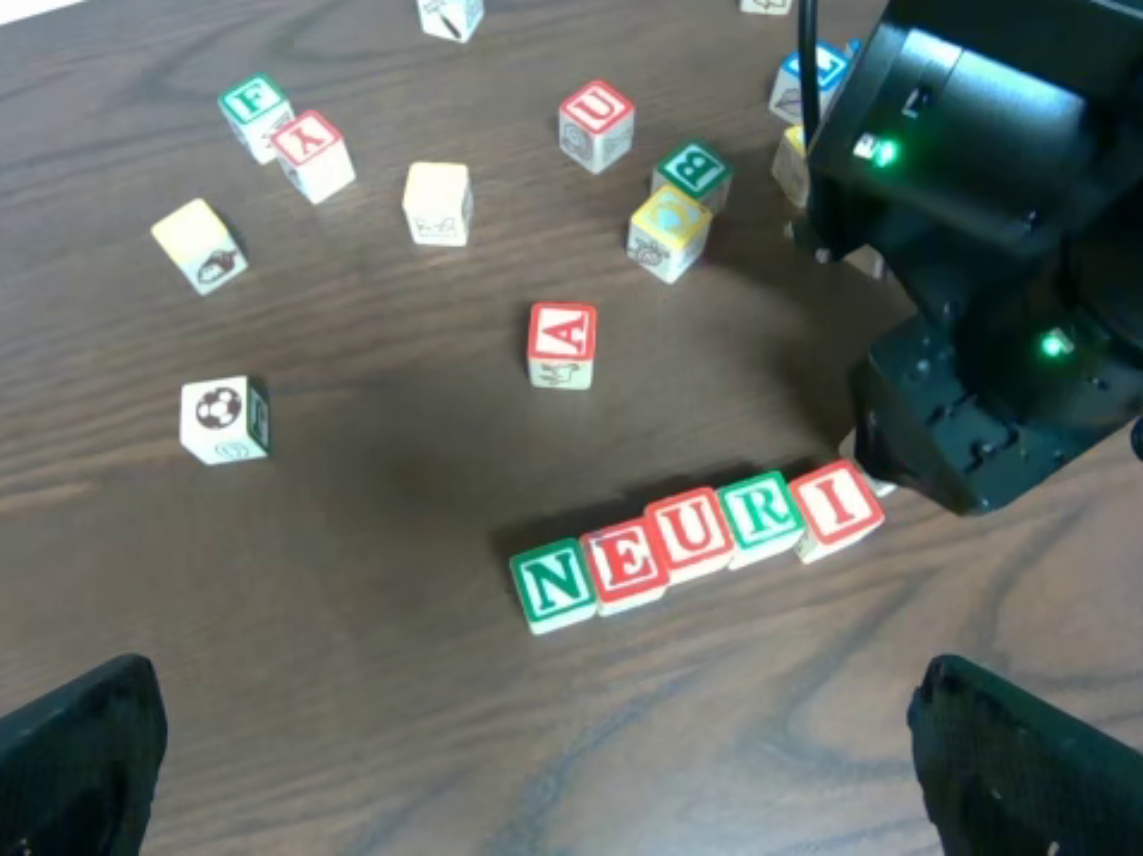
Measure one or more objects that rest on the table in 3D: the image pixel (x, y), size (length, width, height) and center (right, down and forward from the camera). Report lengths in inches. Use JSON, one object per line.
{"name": "green letter block", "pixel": [761, 512], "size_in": [1.2, 1.2, 1.2], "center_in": [3.1, 1.7, 13.4]}
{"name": "white soccer ball block", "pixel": [223, 419], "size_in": [1.3, 1.3, 1.3], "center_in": [-6.3, 0.0, 14.0]}
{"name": "white soccer ball block", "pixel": [560, 352], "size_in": [1.2, 1.1, 1.3], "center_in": [-0.2, -1.4, 14.6]}
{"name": "white soccer ball block", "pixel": [670, 230], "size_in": [1.3, 1.2, 1.3], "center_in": [1.9, -3.7, 15.6]}
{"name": "white soccer ball block", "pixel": [194, 237], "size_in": [1.2, 1.2, 1.3], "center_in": [-7.5, -3.6, 15.5]}
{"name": "white soccer ball block", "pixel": [436, 199], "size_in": [1.3, 1.1, 1.3], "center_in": [-2.7, -4.5, 15.9]}
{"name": "white soccer ball block", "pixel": [596, 123], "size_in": [1.3, 1.3, 1.2], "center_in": [0.5, -6.3, 16.7]}
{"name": "white soccer ball block", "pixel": [314, 156], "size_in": [1.3, 1.2, 1.2], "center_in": [-5.5, -5.7, 16.4]}
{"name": "white soccer ball block", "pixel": [254, 111], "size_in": [1.3, 1.3, 1.2], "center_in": [-6.8, -6.7, 16.8]}

